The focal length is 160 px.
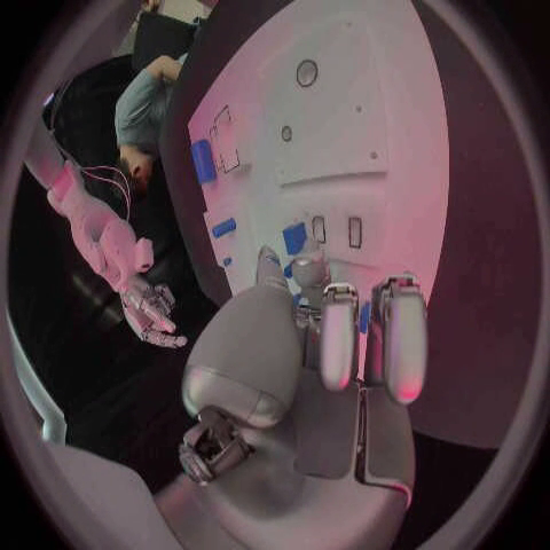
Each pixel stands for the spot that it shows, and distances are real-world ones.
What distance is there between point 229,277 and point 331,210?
0.819 ft

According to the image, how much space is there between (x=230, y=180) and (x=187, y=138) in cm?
17.4

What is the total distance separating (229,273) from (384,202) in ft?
0.942

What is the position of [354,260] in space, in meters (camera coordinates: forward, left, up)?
(0.139, -0.076, 0.011)

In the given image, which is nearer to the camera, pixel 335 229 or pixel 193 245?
pixel 335 229

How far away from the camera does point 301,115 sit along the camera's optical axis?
11.1 centimetres

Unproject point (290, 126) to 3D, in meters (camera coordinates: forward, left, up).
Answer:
(0.122, -0.014, 0.113)

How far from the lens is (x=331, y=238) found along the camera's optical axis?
0.146 metres

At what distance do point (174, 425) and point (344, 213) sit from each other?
89.1 centimetres

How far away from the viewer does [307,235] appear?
0.164 meters

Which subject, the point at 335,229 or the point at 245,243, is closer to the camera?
the point at 335,229

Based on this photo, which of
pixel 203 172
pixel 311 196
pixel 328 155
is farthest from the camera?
pixel 203 172

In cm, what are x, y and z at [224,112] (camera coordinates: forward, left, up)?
(14.7, 6.5, 16.1)

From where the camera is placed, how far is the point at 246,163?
0.564 feet

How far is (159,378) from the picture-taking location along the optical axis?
0.708 meters

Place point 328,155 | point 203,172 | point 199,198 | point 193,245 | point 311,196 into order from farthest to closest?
point 193,245
point 199,198
point 203,172
point 311,196
point 328,155

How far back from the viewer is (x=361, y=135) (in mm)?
91

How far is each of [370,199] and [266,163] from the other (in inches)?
4.65

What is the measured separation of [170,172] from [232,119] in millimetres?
351

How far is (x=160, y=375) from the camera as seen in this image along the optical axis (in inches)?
28.71

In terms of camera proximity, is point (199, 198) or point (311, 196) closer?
point (311, 196)

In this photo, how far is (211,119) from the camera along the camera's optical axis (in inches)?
7.31

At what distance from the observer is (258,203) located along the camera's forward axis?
195 mm
